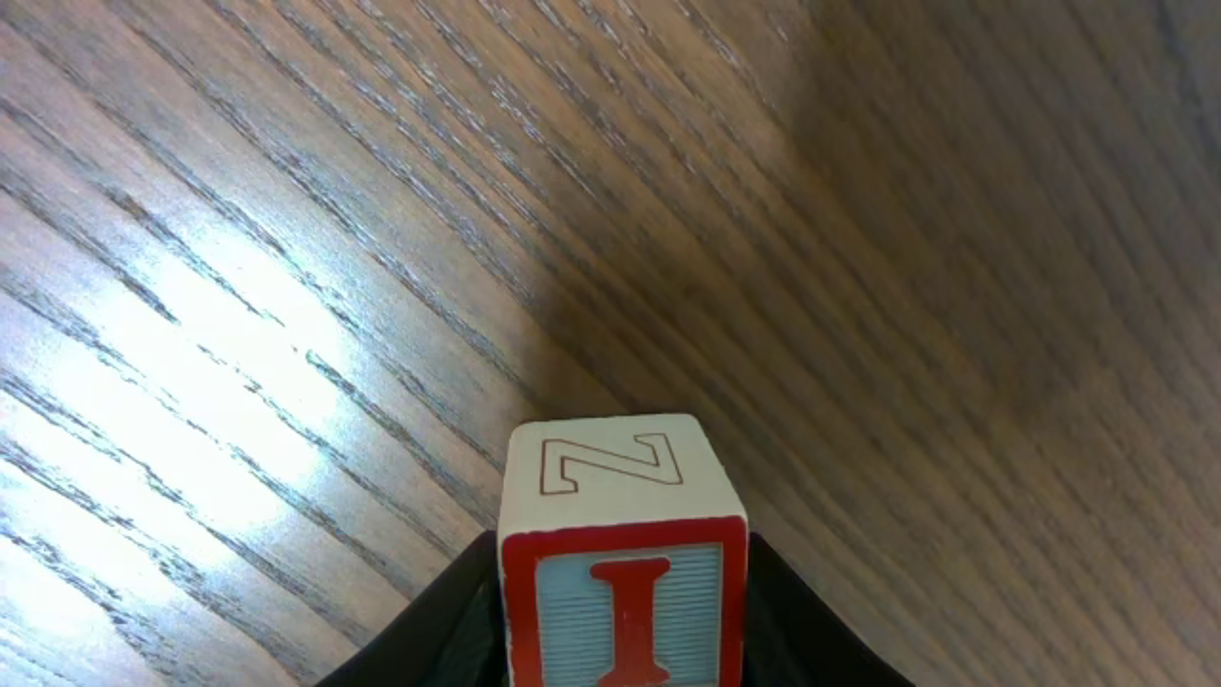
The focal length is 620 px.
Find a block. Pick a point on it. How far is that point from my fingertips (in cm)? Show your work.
Where the fingertips would meet: pixel (609, 562), depth ≈ 9.5 cm
Block: pixel (620, 533), depth ≈ 7.3 cm
Ahead = object depth - fingertip depth = 7.3 - 9.5 = -2.2 cm
Right of the fingertips ≈ 0.2 cm
Down from the fingertips ≈ -1.1 cm
Straight-line distance = √(ahead² + right² + down²) = √((-2.2)² + 0.2² + (-1.1)²) = 2.5 cm
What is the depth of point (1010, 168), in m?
0.098
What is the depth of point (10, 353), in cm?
8.7
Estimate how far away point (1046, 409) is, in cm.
11.2
